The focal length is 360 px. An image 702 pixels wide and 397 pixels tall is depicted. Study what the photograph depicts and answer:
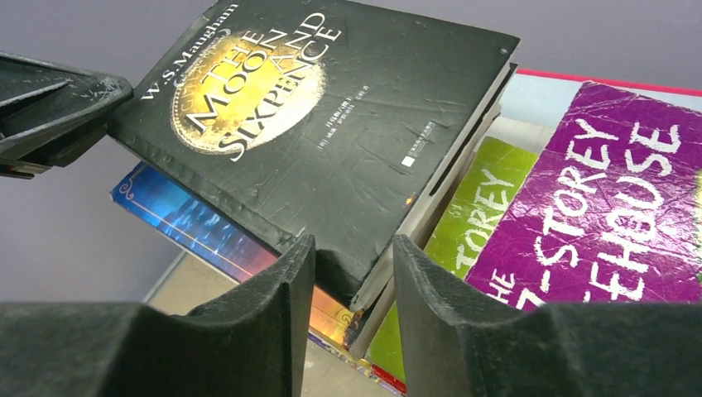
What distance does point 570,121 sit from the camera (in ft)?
0.51

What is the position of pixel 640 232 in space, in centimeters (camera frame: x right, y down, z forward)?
(10.4, 1.0, 13.0)

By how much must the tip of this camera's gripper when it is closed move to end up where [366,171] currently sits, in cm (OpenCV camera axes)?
(0.5, -3.0, 1.0)

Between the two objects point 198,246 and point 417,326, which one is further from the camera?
point 198,246

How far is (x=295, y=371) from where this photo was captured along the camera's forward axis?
97mm

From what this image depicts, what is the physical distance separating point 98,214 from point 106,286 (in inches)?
5.64

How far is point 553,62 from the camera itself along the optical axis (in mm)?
468

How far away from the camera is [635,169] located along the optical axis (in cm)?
14.0

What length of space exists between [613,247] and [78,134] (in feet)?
1.02

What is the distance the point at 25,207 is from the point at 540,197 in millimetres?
646

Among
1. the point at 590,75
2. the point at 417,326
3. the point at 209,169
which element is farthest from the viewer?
the point at 590,75

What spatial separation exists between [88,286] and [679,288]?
2.498ft

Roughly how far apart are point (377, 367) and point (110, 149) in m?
0.59

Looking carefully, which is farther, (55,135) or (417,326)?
(55,135)

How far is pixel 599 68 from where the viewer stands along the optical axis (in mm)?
444

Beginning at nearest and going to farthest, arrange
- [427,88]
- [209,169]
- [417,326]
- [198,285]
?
1. [417,326]
2. [427,88]
3. [209,169]
4. [198,285]

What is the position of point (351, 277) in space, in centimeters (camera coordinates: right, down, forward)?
(-0.3, 2.9, 14.1)

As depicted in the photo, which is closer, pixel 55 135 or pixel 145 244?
pixel 55 135

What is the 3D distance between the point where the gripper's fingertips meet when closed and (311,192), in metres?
0.03

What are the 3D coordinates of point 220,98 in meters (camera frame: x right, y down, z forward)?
(-0.080, -0.062, 0.209)

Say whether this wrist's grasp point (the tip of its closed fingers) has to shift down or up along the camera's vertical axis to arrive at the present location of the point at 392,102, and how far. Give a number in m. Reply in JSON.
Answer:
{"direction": "up", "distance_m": 0.064}

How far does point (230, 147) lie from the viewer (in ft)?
0.62

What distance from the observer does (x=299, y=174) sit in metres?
0.17

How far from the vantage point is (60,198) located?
53.0cm

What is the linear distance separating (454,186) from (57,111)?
0.778ft

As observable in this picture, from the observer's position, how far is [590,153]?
0.15 metres

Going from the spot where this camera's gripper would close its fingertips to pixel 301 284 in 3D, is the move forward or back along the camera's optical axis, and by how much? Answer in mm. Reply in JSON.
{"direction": "back", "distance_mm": 43}
